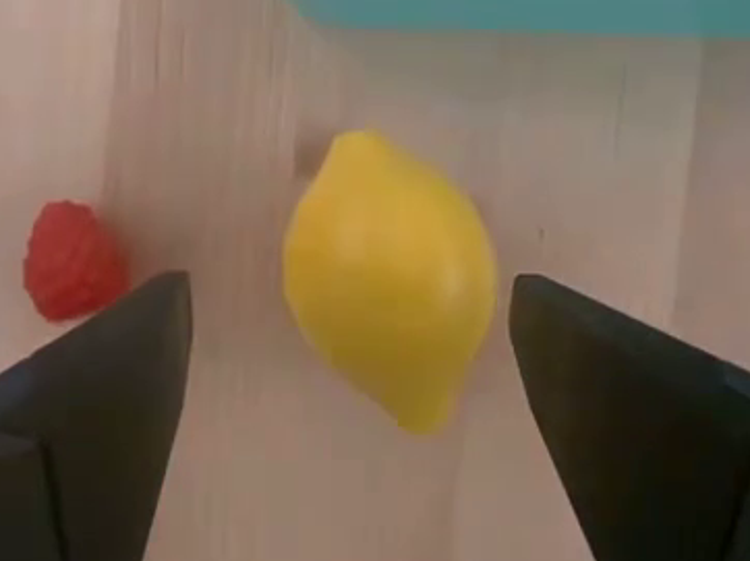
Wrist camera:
When the yellow lemon at pixel (390, 276) and the raspberry at pixel (75, 259) are slid together sideways, which edge of the yellow lemon at pixel (390, 276) makes contact, left or right? -> Left
If a person described the yellow lemon at pixel (390, 276) as being to the left of the raspberry at pixel (75, 259) here, did they get it right? -> No
